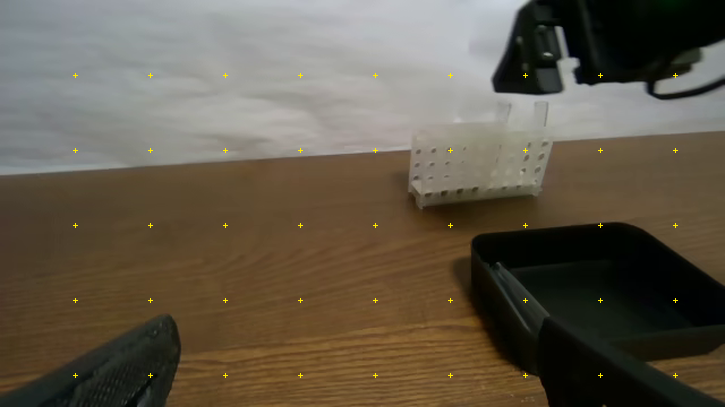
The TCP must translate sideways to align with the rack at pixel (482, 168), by 139mm to the right.
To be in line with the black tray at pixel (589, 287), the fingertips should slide 213mm to the right.
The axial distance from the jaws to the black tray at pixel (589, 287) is 222mm.
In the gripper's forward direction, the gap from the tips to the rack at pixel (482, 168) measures 380mm.
